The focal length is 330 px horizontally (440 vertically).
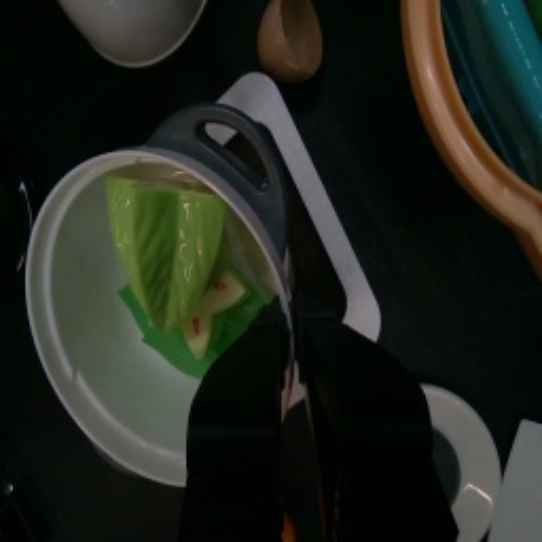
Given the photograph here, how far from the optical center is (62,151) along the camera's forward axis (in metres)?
0.308

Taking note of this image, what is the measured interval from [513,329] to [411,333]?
70 millimetres

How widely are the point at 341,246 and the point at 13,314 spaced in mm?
318

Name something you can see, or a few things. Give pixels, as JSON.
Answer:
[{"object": "pot", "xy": [81, 339]}]

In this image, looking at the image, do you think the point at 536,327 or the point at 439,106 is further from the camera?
the point at 536,327

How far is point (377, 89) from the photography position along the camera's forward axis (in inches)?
10.01

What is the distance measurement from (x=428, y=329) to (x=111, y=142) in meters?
0.291

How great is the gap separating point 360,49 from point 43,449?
40.0 cm

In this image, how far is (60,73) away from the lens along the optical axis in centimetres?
30.5

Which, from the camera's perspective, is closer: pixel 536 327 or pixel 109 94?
pixel 536 327

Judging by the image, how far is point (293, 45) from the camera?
248mm

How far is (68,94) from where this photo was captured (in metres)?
0.303

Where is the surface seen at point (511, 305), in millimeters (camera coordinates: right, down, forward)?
(175, 19, 240)

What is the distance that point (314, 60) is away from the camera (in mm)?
249

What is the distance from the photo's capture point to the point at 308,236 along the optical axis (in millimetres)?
256

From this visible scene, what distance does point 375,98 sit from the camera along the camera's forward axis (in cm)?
25.5

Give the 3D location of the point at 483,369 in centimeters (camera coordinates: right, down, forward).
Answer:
(15.9, 5.4, 24.6)
